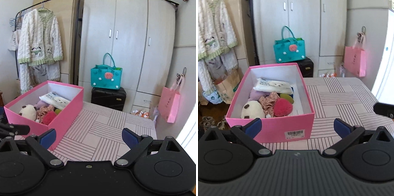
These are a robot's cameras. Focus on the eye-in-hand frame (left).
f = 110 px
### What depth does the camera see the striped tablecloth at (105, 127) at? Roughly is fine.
It's about 0.42m away.

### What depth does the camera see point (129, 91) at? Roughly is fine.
It's about 1.24m away.

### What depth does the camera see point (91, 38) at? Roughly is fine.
It's about 1.06m away.

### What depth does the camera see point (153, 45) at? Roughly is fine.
It's about 0.98m away.

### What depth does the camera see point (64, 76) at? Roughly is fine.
It's about 1.40m away.

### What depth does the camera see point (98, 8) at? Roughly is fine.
It's about 0.89m away.

